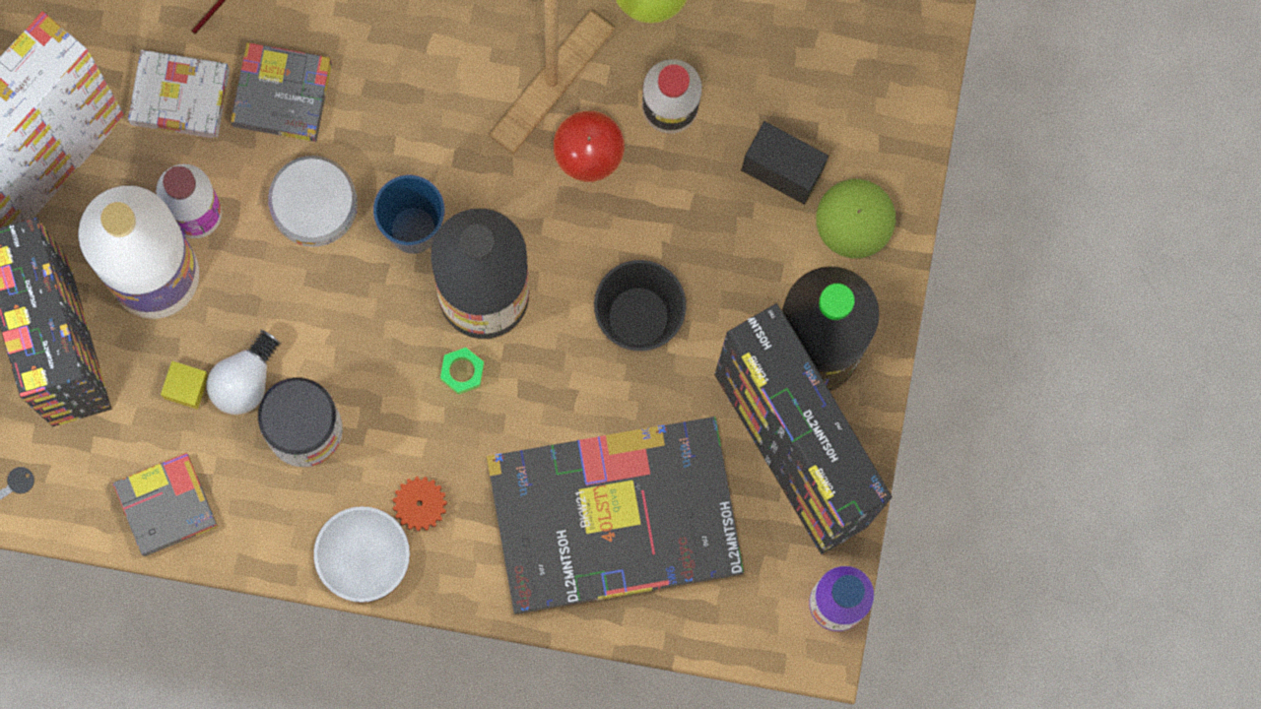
Estimate depth: the box at pixel [178, 94].
3.75 metres
Estimate depth: the point at [512, 654].
4.47 metres
Estimate depth: the bottle at pixel [139, 251].
3.49 metres
Estimate depth: the bowl at pixel [362, 553].
3.71 metres
Estimate depth: the point at [945, 275].
4.54 metres
Estimate depth: the point at [325, 574].
3.70 metres
